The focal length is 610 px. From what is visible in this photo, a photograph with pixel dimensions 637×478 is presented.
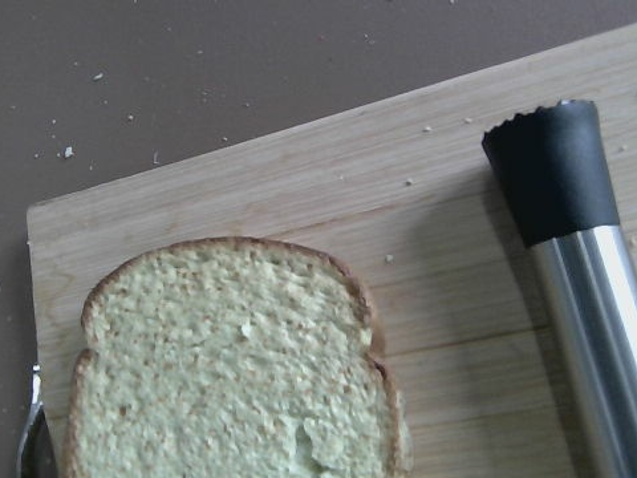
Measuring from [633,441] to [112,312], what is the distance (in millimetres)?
153

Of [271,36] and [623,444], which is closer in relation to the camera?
[623,444]

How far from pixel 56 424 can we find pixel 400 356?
0.124 m

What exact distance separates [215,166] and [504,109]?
0.100 metres

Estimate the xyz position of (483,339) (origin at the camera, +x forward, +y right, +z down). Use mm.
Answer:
(185, 49, 30)

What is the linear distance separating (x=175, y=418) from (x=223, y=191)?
7.8 cm

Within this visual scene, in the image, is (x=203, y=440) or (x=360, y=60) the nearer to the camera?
(x=203, y=440)

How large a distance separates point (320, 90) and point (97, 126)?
0.100 metres

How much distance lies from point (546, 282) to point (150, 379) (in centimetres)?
12.0

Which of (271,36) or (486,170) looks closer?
(486,170)

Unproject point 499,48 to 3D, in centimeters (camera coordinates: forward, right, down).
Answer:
(21.8, 6.4, -6.7)

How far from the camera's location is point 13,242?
0.263 metres

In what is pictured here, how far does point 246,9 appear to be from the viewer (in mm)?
250

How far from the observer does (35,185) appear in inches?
10.41

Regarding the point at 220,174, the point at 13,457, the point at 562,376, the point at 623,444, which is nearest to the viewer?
the point at 623,444

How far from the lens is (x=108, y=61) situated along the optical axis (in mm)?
265

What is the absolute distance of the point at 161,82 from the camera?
255 mm

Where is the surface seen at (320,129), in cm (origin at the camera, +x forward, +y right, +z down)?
(21.1, 0.1, -3.8)

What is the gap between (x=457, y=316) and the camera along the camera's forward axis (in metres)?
0.188

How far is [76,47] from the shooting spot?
27.1cm

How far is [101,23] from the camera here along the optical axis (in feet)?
0.884

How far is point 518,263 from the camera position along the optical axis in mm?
186

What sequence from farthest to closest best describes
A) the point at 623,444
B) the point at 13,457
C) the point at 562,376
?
1. the point at 13,457
2. the point at 562,376
3. the point at 623,444
